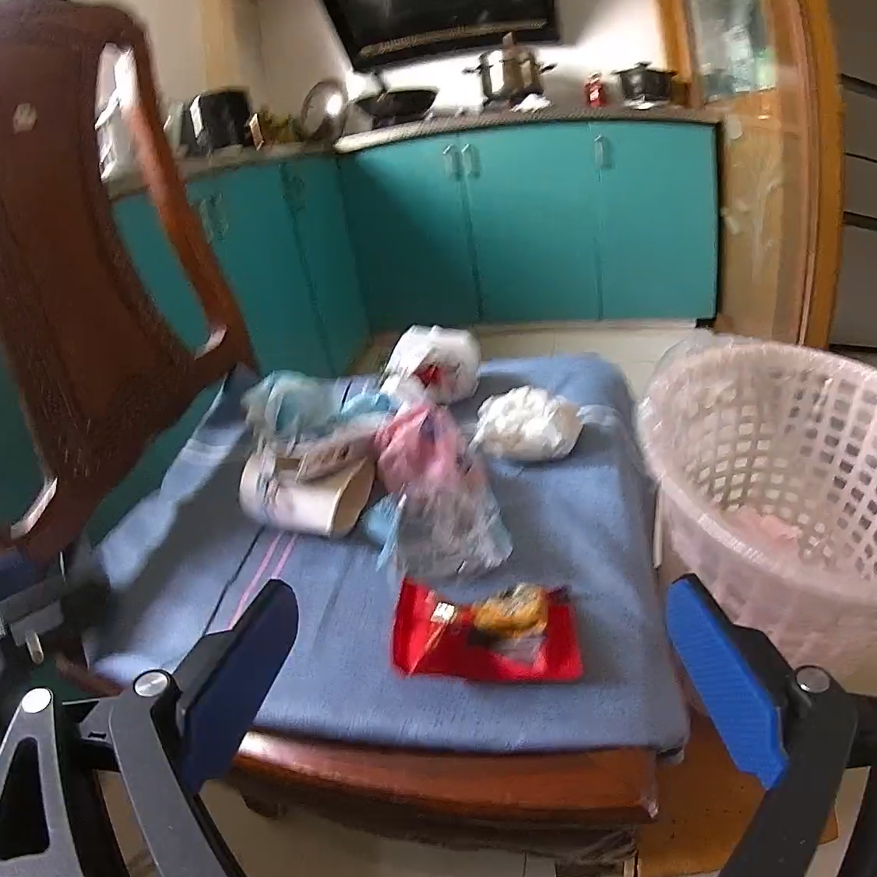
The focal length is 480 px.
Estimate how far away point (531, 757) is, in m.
0.181
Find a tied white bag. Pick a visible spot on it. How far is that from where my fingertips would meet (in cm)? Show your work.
Where the fingertips would meet: at (489, 582), depth ≈ 12.9 cm
Tied white bag: at (524, 424), depth ≈ 34.2 cm
Ahead = object depth - fingertip depth = 34.2 - 12.9 = 21.3 cm
Right of the fingertips ≈ 2.6 cm
Down from the fingertips ≈ -5.5 cm
Total distance = √(ahead² + right² + down²) = √(21.3² + 2.6² + (-5.5)²) = 22.2 cm
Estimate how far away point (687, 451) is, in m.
0.368
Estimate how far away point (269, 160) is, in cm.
100.2
